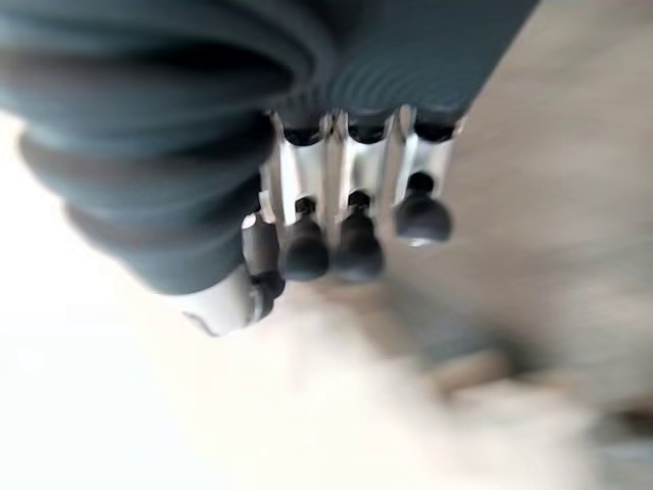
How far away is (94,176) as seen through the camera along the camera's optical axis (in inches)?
2.37

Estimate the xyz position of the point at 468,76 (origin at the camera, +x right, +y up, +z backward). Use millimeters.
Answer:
(37, 43, -75)

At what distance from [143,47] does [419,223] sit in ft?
0.31

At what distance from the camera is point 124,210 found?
67 millimetres

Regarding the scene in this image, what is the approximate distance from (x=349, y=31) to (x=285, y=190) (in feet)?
0.24

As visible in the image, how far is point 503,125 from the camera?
266 mm

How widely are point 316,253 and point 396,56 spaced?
66 millimetres

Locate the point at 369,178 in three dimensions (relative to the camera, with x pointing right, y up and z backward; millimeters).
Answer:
(23, 33, -128)

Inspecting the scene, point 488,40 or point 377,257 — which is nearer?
point 488,40

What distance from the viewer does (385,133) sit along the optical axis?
0.373ft

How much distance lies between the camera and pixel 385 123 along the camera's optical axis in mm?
109

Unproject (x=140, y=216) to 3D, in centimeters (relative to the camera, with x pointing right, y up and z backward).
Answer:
(-3.7, 0.9, -7.0)

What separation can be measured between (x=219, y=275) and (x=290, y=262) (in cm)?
2.8

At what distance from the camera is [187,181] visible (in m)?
0.07

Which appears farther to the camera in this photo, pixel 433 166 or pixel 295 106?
pixel 433 166

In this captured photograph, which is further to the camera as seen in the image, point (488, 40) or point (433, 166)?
point (433, 166)

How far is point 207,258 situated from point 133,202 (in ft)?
0.09

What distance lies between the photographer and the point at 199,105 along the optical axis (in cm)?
5.5

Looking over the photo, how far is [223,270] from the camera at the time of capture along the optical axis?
0.10m

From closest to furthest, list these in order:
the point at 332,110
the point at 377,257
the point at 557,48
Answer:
the point at 332,110 < the point at 377,257 < the point at 557,48

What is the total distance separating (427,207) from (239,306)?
7.6 cm

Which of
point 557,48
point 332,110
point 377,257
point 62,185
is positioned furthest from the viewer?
point 557,48

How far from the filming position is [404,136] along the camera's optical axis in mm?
123
